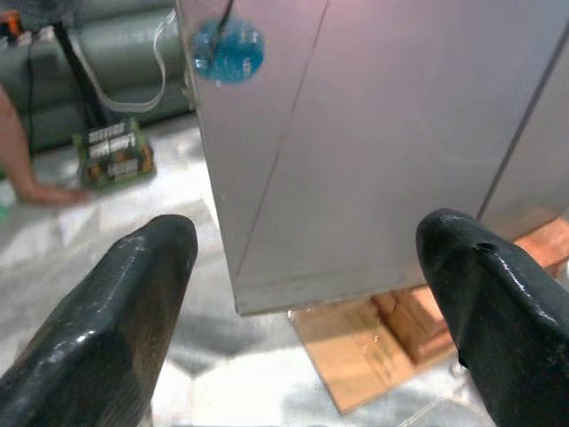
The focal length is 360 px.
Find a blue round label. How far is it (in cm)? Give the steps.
Pixel: (227, 51)
Opposite edges: (192, 51), (263, 51)
Apparent span = 263 - 192 = 71 px
True span ~ 6.4 cm
Distance = focal length * true span / apparent span = 360 * 6.4 / 71 = 32.5 cm
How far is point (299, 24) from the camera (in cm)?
32.8
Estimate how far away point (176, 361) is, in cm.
84.0
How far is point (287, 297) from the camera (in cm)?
67.6
